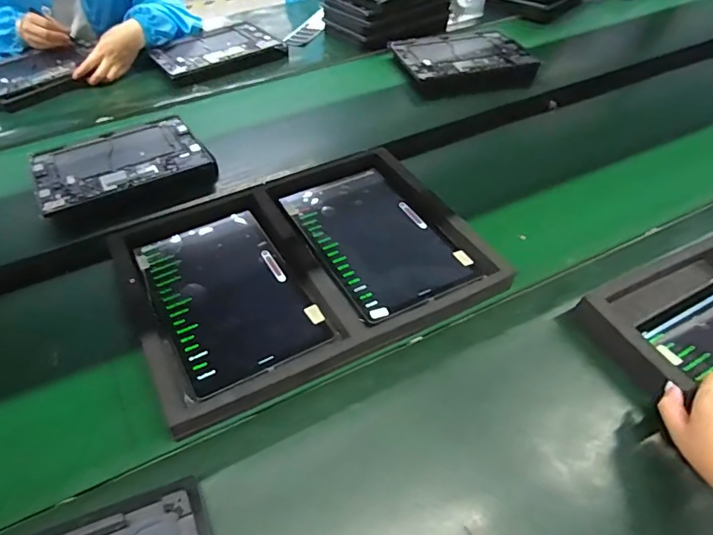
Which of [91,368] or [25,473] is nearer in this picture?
[25,473]

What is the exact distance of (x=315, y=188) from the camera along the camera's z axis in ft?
2.307

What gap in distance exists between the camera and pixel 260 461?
435 mm

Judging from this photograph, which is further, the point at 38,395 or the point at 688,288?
the point at 688,288

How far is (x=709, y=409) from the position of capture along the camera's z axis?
0.441 metres

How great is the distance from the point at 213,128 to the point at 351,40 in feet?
1.432

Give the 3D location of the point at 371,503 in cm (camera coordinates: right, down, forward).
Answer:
(1.1, 21.7, 43.1)

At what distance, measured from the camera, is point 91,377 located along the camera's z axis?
0.472 meters

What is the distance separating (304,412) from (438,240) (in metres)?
0.295

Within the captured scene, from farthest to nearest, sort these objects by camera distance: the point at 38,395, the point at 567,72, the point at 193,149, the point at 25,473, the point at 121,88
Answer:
1. the point at 567,72
2. the point at 121,88
3. the point at 193,149
4. the point at 38,395
5. the point at 25,473

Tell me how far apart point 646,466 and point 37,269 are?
728 millimetres

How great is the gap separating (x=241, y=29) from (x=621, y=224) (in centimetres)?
86.4

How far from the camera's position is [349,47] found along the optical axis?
1.061 metres

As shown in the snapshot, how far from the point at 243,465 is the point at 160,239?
0.333 meters

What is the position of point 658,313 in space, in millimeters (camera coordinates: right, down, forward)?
(336, 54, 590)

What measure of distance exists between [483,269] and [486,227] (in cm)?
11.2

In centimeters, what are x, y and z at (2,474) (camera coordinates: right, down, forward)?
(-35.0, 20.4, 41.4)

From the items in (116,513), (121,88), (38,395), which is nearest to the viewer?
(116,513)

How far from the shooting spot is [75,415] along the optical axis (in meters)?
0.453

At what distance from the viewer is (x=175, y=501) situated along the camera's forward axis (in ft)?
1.228

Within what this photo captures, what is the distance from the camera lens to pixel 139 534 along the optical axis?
1.188 feet

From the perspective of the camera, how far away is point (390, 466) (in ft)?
1.475

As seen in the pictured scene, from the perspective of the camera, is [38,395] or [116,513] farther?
[38,395]
